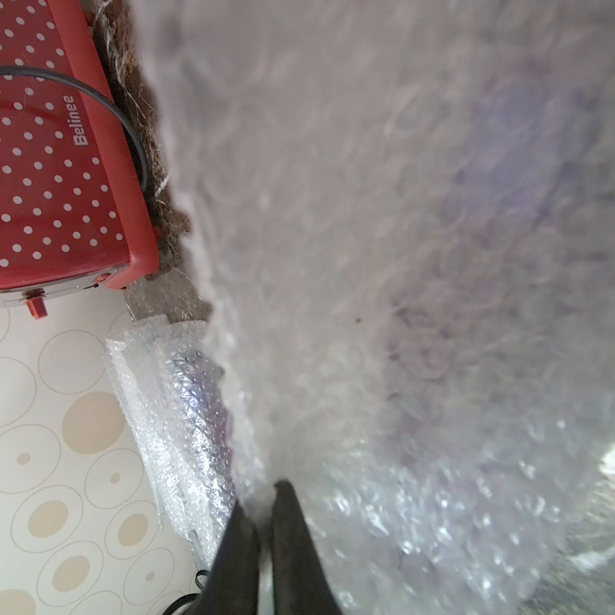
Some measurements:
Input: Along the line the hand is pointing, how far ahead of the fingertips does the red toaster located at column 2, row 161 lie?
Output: 24.3 centimetres.
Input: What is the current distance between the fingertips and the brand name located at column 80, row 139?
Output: 34.5 centimetres.
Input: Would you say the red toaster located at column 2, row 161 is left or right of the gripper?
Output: Left.
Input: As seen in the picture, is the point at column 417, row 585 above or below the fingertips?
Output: Below.
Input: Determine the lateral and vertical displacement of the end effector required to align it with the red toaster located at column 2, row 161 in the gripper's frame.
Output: Left: 22.2 centimetres, up: 6.1 centimetres.
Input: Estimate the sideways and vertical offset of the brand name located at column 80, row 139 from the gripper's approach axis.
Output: Left: 17.5 centimetres, up: 7.4 centimetres.
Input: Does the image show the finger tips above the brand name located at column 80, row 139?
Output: No.
